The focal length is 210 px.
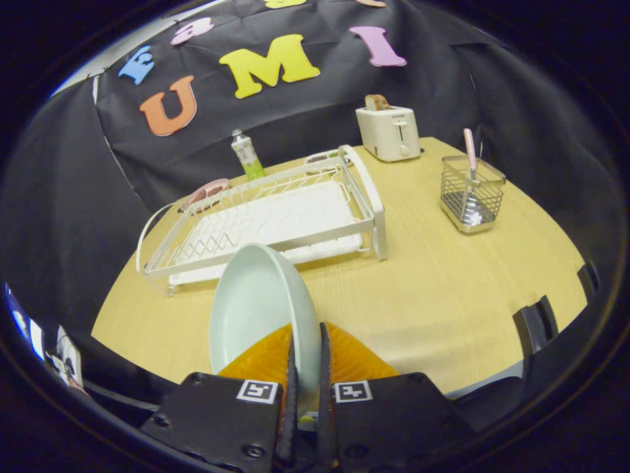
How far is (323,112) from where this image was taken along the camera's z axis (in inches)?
26.25

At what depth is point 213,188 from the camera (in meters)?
0.721

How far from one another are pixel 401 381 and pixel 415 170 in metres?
0.547

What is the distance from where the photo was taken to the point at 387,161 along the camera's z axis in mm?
550

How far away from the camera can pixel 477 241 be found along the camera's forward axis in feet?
0.841

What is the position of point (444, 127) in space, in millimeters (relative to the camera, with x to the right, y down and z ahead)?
(558, -541, 657)

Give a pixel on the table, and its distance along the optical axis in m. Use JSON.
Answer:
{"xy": [444, 296], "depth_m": 0.208}

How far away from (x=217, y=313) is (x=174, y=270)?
0.115 metres

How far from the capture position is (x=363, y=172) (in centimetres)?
27.3

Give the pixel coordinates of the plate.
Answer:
(256, 305)

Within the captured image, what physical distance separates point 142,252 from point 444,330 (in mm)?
847

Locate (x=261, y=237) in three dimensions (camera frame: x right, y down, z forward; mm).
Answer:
(-102, 2, 394)

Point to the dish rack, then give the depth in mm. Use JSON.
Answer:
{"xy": [273, 220], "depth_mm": 429}

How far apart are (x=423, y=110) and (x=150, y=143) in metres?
1.223

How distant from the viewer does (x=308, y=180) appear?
523mm

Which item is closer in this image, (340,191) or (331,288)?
(331,288)

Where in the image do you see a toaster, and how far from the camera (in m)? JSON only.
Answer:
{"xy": [388, 131], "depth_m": 0.450}

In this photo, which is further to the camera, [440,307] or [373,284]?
[373,284]

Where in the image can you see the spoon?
(470, 164)

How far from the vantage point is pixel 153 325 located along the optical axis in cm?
28.5

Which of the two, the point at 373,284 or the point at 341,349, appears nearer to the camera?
the point at 341,349

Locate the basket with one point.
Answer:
(470, 194)

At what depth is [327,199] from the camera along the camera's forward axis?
43.8 cm
